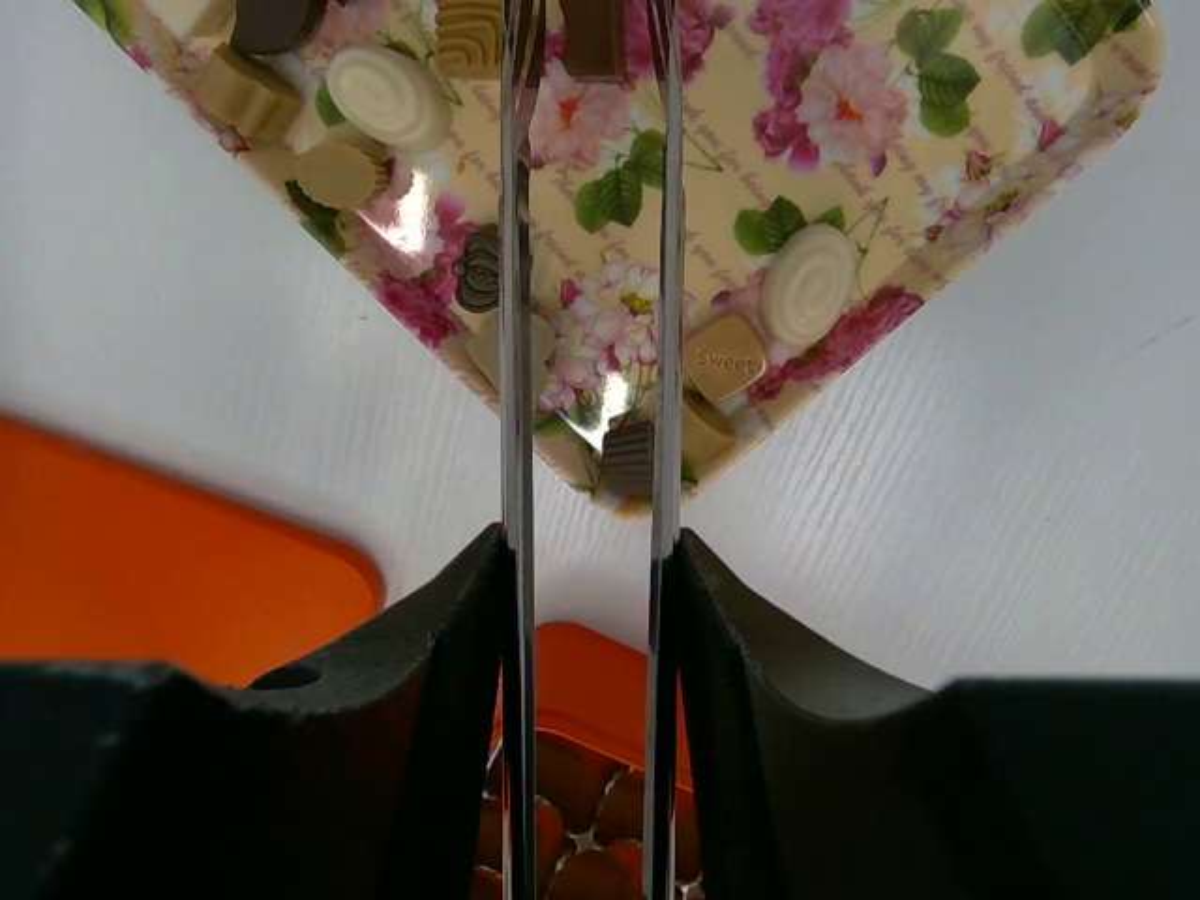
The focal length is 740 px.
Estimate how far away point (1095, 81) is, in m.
0.210
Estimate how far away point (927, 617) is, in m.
0.273
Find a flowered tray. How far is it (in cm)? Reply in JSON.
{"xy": [914, 126], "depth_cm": 21.8}
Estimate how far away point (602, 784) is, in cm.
25.9
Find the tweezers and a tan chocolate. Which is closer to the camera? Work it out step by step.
Tweezers: pixel (518, 670), depth ≈ 12.8 cm
Tan chocolate: pixel (244, 92), depth ≈ 21.2 cm
Compare the depths: 12.8 < 21.2
Closer to the camera: tweezers
